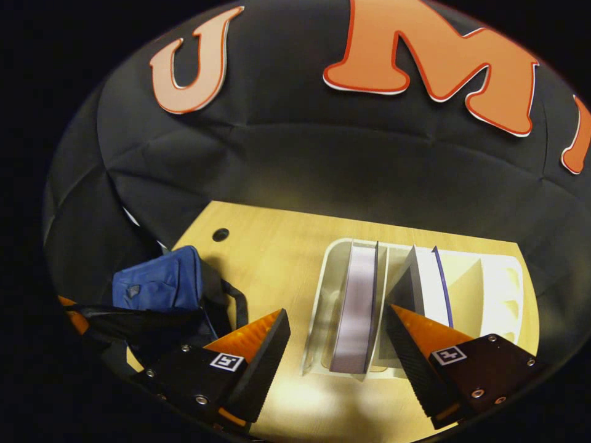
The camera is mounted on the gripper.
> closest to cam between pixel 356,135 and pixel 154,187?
pixel 356,135
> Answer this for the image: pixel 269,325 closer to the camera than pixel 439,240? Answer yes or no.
yes
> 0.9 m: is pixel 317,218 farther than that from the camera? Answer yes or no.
no
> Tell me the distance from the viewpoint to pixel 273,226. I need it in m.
0.515 m
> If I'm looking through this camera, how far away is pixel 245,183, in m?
0.529 m
